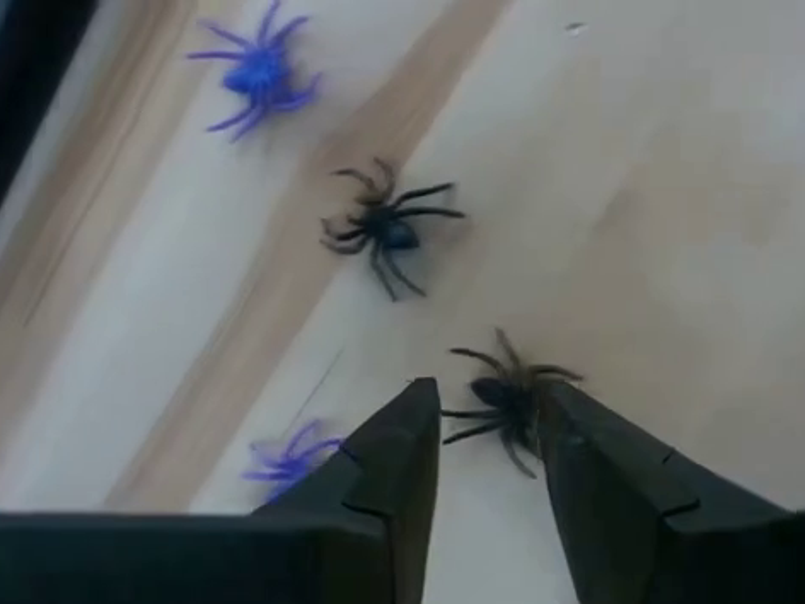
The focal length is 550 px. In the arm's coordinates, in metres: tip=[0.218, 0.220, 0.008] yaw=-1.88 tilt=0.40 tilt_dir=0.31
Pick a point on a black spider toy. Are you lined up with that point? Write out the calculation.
Black spider toy: pixel (503, 398)
Going straight down, the gripper lands at: (508, 394)
Gap right in the image ~ -0.001 m
Gap up in the image ~ -0.001 m
Image right, in the arm's axes = (cos(yaw), sin(yaw)) = (cos(-1.88), sin(-1.88)) = (-0.304, -0.953)
Image up, in the arm's axes = (-sin(yaw), cos(yaw)) = (0.953, -0.304)
Move = gap right * image right + gap up * image up = -0.001 * (-0.304, -0.953) + (-0.001) * (0.953, -0.304) = (-0.001, 0.001) m
Target = tip + move = (0.218, 0.220) + (-0.001, 0.001) = (0.217, 0.221) m
Length of the move = sqrt((-0.001)**2 + 0.001**2) = 0.001 m
Lined up (within 0.02 m)? 0.001 < 0.02, so yes
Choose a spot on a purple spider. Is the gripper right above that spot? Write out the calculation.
Purple spider: pixel (253, 72)
Going straight down, the gripper lands at: (508, 394)
Gap right in the image ~ -0.061 m
Gap up in the image ~ 0.077 m
Image right, in the arm's axes = (cos(yaw), sin(yaw)) = (cos(-1.88), sin(-1.88)) = (-0.304, -0.953)
Image up, in the arm's axes = (-sin(yaw), cos(yaw)) = (0.953, -0.304)
Move = gap right * image right + gap up * image up = -0.061 * (-0.304, -0.953) + 0.077 * (0.953, -0.304) = (0.092, 0.035) m
Target = tip + move = (0.218, 0.220) + (0.092, 0.035) = (0.310, 0.255) m
Length of the move = sqrt(0.092**2 + 0.035**2) = 0.098 m
Lined up (within 0.02 m)? 0.098 >= 0.02, so no
